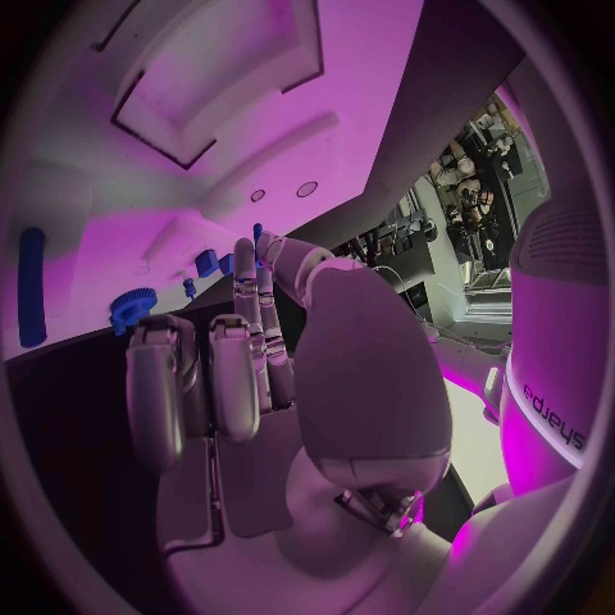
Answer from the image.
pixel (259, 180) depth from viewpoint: 0.11 m.
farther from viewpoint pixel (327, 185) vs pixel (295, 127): Pixel (327, 185).
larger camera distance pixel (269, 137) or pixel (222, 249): Pixel (222, 249).
